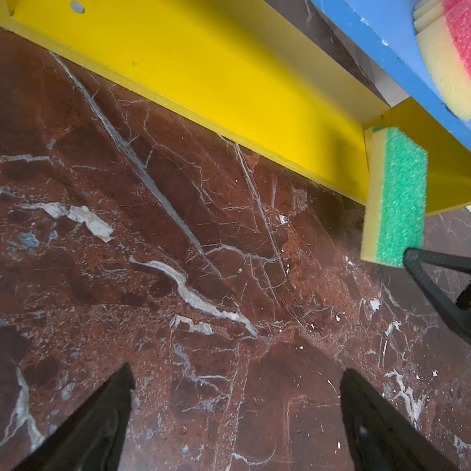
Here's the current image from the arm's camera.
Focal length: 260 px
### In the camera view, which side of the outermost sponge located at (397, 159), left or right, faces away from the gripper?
right

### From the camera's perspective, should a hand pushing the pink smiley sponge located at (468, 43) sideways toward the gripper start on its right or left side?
right

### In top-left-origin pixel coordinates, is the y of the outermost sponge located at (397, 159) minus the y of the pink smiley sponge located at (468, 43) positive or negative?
positive

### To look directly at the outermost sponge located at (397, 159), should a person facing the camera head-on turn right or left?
left

